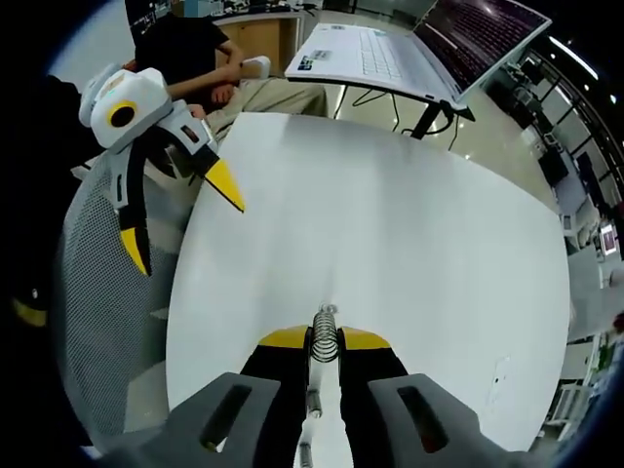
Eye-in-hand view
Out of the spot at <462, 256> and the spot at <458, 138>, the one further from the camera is the spot at <458, 138>.
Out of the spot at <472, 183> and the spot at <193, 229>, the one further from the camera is the spot at <472, 183>.
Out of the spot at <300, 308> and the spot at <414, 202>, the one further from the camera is the spot at <414, 202>.
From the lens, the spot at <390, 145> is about 0.350 m away.
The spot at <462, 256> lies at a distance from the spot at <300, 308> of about 0.276 m.
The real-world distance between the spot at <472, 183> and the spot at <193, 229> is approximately 0.537 m.
